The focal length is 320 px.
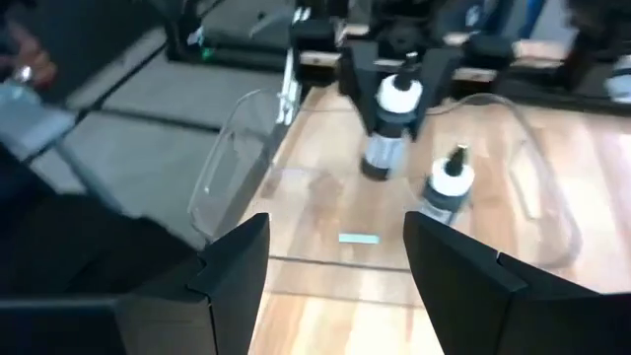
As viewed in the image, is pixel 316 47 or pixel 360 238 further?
pixel 360 238

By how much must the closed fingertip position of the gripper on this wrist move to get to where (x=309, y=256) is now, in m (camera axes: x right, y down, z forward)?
(-0.015, 0.059, 0.196)

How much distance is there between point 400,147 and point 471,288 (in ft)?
0.653

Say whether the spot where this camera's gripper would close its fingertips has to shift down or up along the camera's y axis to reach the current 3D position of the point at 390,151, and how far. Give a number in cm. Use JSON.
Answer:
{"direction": "up", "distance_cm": 3.8}

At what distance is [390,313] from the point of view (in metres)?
0.267

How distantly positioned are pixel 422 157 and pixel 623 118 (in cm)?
26.4

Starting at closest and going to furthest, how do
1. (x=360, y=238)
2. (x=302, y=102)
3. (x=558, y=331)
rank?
(x=558, y=331) → (x=360, y=238) → (x=302, y=102)

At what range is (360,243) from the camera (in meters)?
0.311

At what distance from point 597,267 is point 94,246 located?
683mm

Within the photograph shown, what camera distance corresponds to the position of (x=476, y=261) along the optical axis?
0.069m

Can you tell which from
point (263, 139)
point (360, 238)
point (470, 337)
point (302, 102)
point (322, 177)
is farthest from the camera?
point (302, 102)

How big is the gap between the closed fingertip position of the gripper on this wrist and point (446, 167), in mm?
150

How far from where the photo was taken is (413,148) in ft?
1.280

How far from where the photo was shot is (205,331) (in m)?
0.058

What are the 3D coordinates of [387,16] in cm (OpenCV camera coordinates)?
(6.4, -13.7, 27.3)

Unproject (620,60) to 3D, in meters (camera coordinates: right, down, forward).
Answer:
(0.358, -0.134, 0.370)

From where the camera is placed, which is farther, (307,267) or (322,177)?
(322,177)

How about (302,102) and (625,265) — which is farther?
(302,102)

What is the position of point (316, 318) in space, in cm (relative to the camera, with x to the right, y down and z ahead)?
(0.3, 12.0, 26.9)

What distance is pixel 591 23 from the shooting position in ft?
1.145

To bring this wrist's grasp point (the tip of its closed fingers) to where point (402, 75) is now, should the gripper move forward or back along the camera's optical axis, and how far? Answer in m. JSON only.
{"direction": "forward", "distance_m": 0.117}

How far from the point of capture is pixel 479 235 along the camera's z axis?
0.308 meters

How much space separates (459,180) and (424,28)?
136 millimetres

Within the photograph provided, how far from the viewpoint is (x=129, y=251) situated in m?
0.541

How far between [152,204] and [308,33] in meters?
1.343

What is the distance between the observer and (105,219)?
1.935ft

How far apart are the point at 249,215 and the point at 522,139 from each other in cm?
33.7
